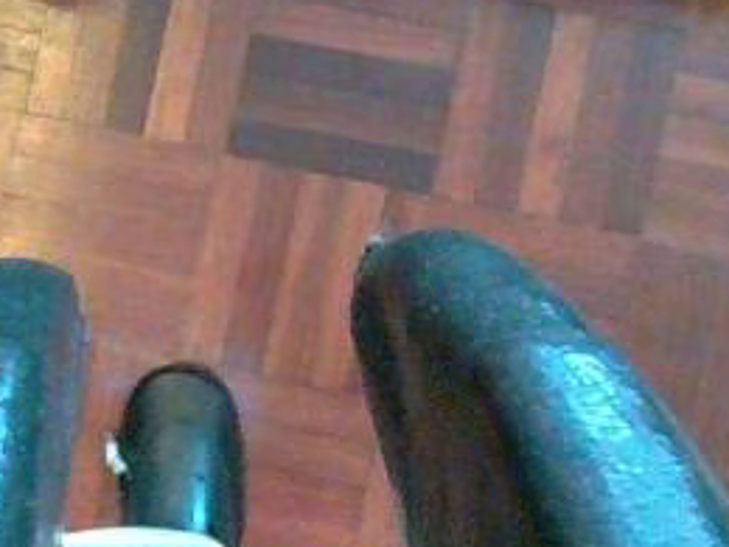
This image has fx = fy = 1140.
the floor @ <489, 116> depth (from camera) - 68.8 centimetres
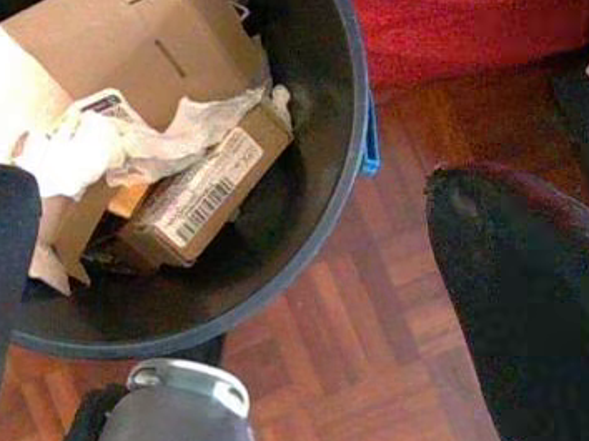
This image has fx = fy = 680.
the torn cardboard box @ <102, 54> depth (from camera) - 45.0 centimetres
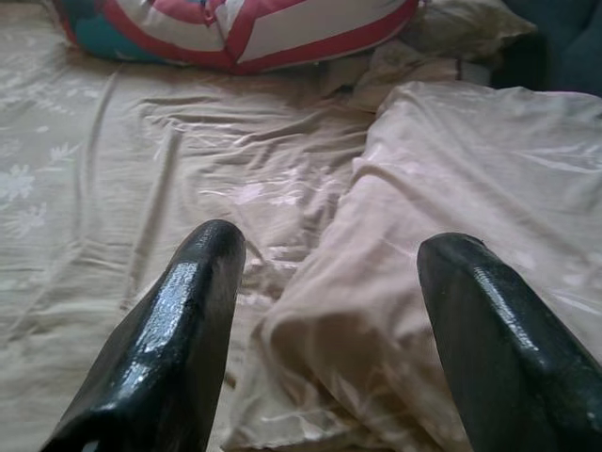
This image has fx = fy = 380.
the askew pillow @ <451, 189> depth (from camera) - 46.3 centimetres
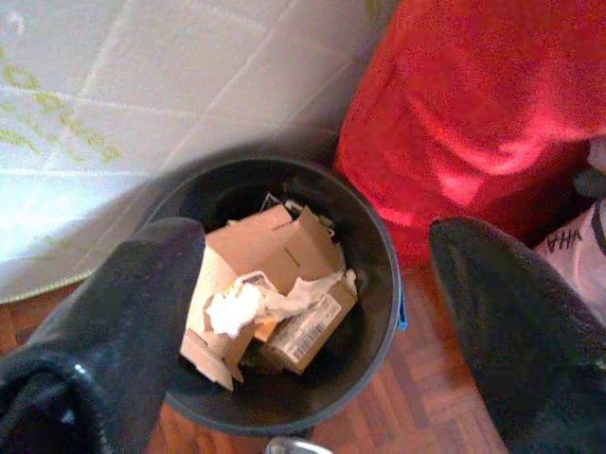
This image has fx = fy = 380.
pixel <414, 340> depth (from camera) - 66.0 centimetres
